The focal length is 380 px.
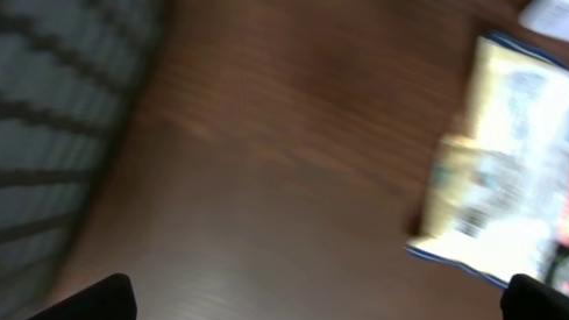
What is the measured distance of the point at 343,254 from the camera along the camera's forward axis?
35.1cm

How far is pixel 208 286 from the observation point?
13.81 inches

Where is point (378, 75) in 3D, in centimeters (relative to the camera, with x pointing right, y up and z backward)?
(9.3, 8.3, -36.4)

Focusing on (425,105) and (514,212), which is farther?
(425,105)

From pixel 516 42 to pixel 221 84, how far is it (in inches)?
10.44

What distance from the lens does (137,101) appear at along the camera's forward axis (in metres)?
0.365

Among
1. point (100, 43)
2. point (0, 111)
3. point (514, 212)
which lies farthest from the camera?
point (514, 212)

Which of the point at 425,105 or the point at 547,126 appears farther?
the point at 425,105

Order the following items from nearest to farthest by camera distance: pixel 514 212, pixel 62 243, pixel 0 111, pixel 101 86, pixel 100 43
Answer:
pixel 0 111 < pixel 100 43 < pixel 101 86 < pixel 514 212 < pixel 62 243

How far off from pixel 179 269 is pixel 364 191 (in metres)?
0.185

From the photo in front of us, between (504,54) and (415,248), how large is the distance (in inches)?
7.16

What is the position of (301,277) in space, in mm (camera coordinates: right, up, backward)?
(17, -109, -350)

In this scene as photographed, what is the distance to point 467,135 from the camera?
0.335 meters

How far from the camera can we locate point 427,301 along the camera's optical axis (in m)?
0.346

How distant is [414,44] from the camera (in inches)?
14.40

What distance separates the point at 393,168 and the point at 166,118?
0.220 meters

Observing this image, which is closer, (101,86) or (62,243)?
(101,86)

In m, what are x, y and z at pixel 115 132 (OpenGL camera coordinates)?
(-0.147, 0.024, -0.345)

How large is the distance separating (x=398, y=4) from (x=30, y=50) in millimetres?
312

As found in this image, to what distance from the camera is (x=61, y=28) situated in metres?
0.209

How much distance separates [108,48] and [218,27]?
0.131 meters

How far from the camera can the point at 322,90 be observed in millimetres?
364

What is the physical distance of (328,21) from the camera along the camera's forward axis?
14.53 inches
